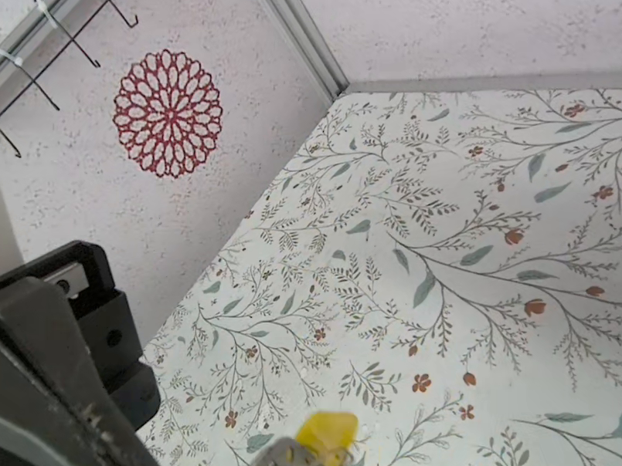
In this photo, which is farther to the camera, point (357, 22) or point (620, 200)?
point (357, 22)

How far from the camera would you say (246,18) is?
0.786 meters

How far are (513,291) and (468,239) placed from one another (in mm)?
74

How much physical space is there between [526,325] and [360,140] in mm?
362

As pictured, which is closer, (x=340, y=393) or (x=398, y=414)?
(x=398, y=414)

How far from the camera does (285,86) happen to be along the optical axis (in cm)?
85.3

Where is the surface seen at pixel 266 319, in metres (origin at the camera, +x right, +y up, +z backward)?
(-0.056, -0.095, -0.605)

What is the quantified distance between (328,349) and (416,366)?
9.7 centimetres

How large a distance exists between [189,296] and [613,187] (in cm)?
50.6

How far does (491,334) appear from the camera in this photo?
44.4cm

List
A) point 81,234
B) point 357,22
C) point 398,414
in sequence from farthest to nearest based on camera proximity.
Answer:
point 357,22 → point 81,234 → point 398,414

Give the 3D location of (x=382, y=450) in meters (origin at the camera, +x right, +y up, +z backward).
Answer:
(0.055, -0.165, -0.428)

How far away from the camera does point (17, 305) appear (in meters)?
0.130

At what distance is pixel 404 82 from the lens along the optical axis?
0.763 m

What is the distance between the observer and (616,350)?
1.276 ft

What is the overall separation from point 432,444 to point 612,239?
0.205 metres

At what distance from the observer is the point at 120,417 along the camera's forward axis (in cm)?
11.8

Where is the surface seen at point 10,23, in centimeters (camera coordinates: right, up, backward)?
(-36.7, 23.9, -59.0)

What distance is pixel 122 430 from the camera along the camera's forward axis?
11.5cm

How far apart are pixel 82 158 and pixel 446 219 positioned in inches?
18.52

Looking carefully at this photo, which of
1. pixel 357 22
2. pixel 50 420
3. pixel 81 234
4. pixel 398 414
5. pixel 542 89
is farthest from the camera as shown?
pixel 357 22

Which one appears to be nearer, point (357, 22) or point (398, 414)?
point (398, 414)

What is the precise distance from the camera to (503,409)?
40.1 cm
